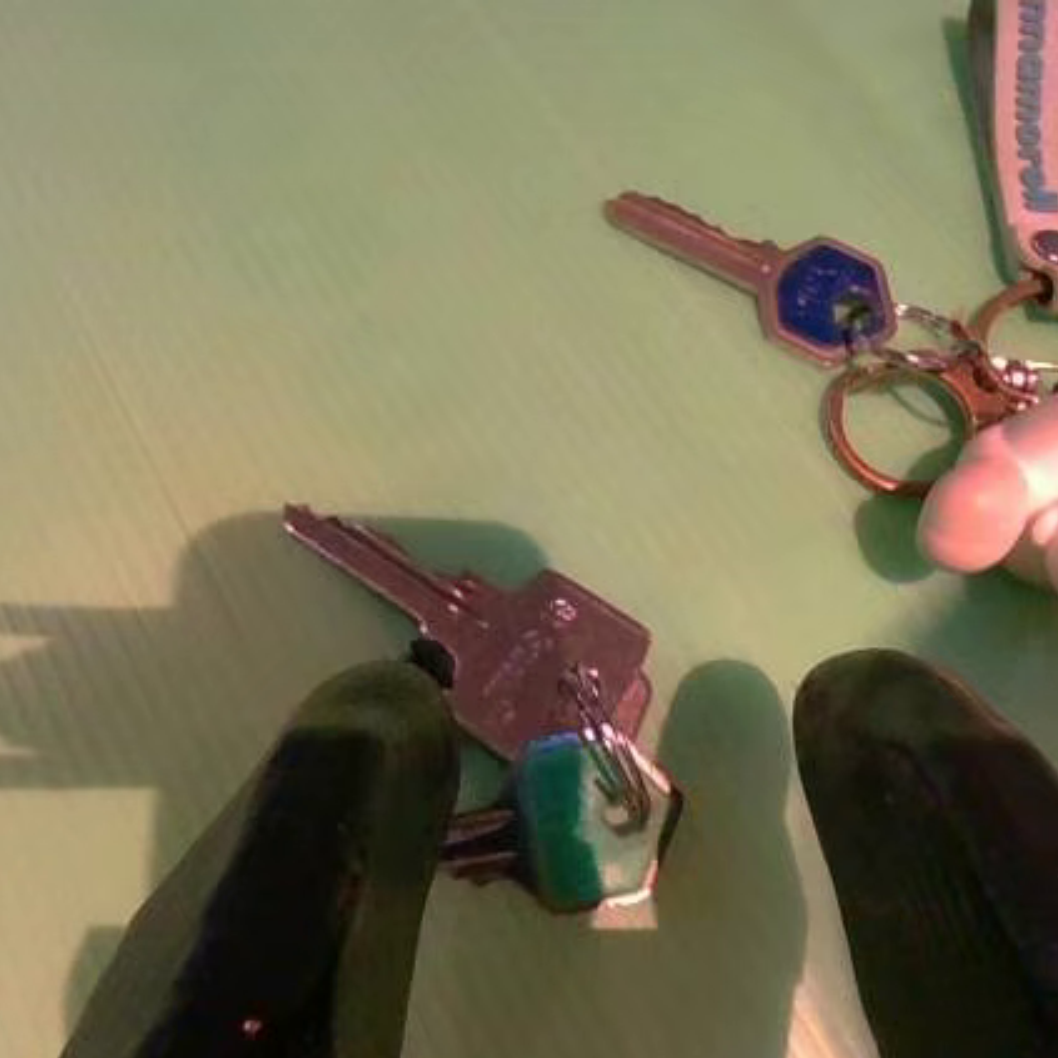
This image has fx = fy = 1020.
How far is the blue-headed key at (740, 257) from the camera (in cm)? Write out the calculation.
Actual size ≈ 5.0 cm
Endpoints: (618, 196), (891, 333)
Size in pixels = √((891 - 618)² + (333 - 196)²) = 305 px
Distance from the camera = focal length · actual size / size in pixels = 1020 · 5.0 / 305 = 16.7 cm
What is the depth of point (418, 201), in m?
0.167
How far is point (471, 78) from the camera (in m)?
0.179
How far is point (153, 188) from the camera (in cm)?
16.3
